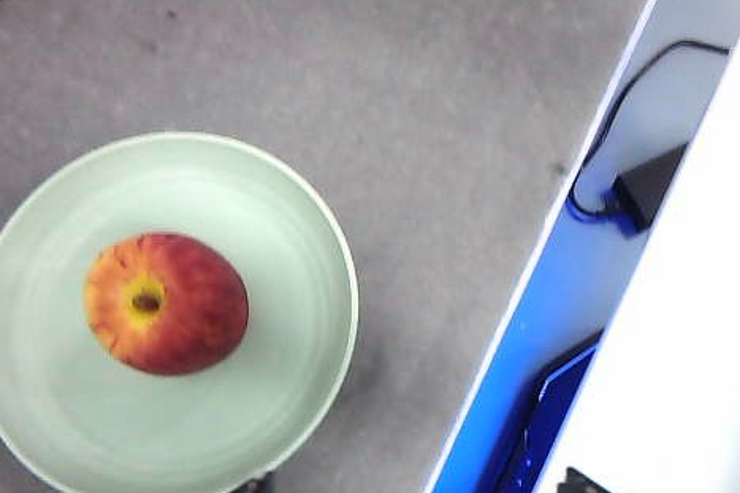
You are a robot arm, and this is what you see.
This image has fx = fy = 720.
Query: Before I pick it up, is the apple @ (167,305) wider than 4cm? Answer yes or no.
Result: Yes.
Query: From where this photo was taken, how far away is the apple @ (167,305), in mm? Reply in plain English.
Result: The apple @ (167,305) lies at roughly 329mm from the camera.
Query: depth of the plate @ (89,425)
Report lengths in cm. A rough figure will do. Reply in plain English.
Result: The camera is separated from the plate @ (89,425) by 38cm.
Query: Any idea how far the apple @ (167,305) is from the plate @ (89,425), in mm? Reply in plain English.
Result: distance from the apple @ (167,305) to the plate @ (89,425) is roughly 97mm
